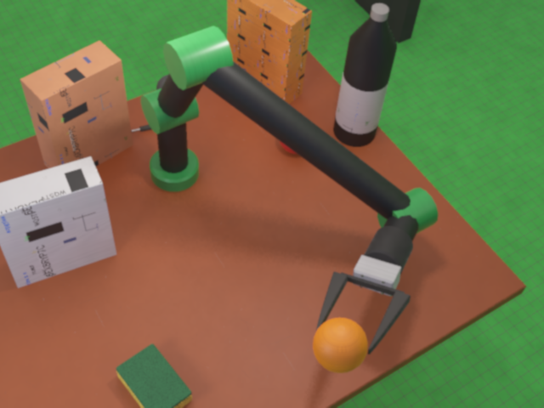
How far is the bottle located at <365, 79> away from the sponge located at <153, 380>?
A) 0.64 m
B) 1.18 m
A)
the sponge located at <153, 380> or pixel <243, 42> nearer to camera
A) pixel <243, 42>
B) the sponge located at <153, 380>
B)
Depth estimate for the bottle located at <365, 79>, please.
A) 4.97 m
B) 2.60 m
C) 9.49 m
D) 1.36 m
D)
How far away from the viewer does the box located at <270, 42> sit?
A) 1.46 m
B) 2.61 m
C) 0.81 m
A)
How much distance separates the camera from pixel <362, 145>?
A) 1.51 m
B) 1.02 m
A)
